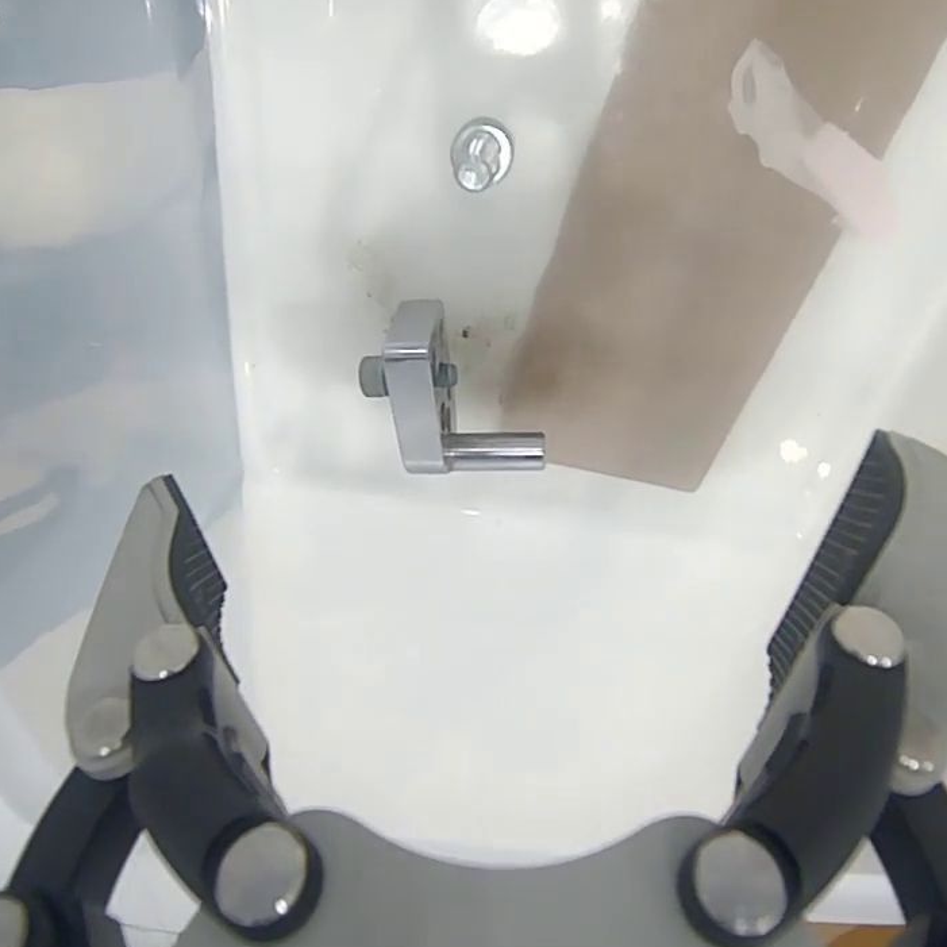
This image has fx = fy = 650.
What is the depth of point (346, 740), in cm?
28.7
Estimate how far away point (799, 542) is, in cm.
20.6
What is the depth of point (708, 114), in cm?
13.1
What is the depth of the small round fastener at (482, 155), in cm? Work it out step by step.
Physical span ≈ 1.4 cm
Edge pixels: (475, 120), (489, 189)
Span in pixels = √((489 - 475)² + (189 - 120)²) = 70 px
Distance = focal length × physical span / span in pixels = 650 × 1.4 / 70 = 13.0 cm
